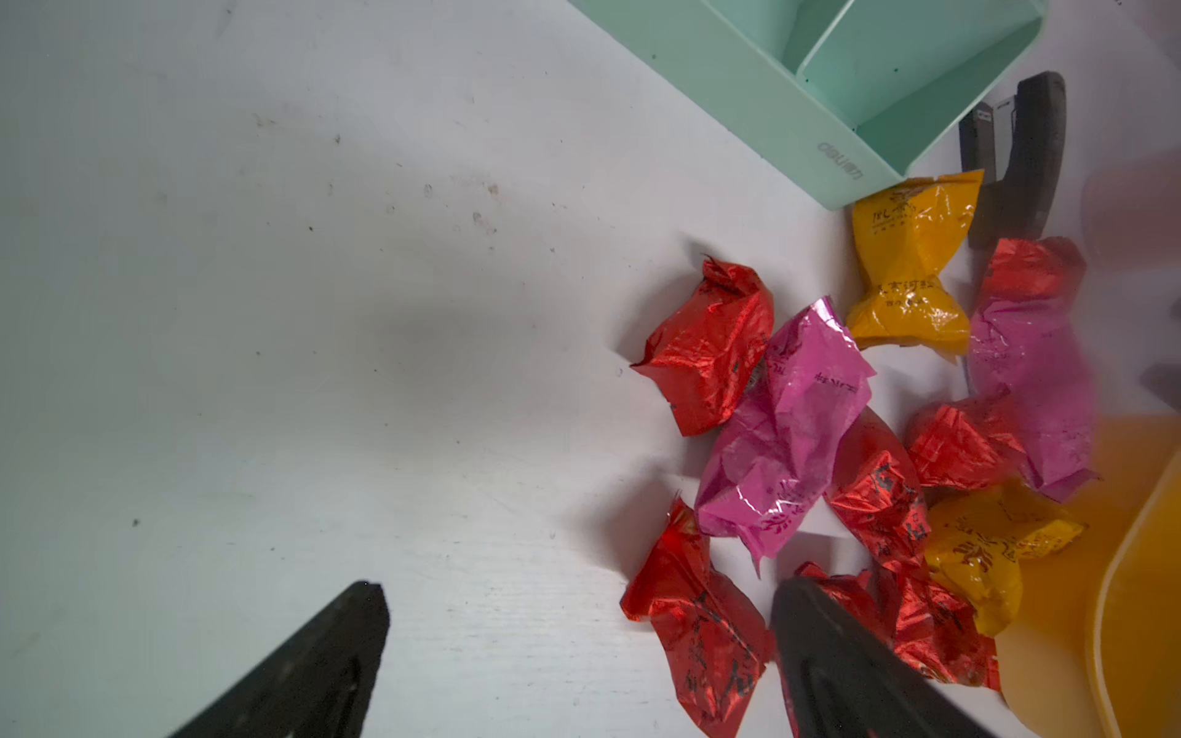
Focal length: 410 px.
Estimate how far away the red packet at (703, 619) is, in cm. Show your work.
Real span ≈ 4.3 cm
Endpoints: (663, 646), (742, 594)
Span in pixels = sqrt((742 - 663)^2 + (646 - 594)^2) = 95 px
Depth = focal length * real span / span in pixels = 410 * 4.3 / 95 = 18.6 cm
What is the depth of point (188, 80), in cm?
14.9
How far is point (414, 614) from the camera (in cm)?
16.5
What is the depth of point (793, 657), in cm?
8.8
